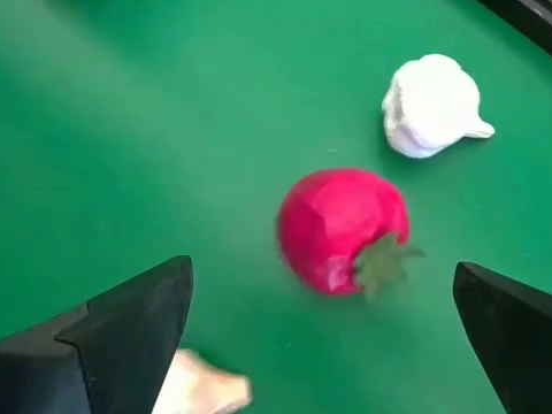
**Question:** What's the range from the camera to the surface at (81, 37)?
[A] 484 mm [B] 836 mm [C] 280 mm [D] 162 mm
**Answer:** C

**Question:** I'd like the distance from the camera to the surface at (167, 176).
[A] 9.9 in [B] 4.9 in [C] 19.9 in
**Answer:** A

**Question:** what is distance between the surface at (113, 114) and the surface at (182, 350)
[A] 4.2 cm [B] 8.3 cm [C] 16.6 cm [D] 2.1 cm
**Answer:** C

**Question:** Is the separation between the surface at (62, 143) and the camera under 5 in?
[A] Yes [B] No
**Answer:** B

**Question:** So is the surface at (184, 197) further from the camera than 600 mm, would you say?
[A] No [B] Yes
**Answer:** A

